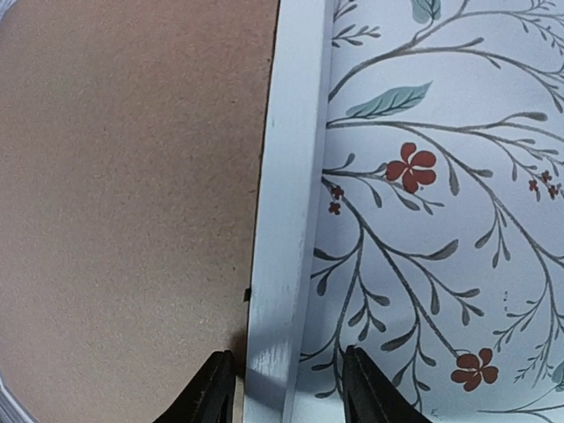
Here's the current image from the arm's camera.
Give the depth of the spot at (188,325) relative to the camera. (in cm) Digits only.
10.7
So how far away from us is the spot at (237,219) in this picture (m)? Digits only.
0.099
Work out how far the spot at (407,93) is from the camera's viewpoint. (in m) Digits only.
0.086
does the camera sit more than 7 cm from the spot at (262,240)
Yep.
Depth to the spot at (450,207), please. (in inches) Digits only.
3.3
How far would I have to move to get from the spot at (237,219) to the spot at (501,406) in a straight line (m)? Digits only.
0.125
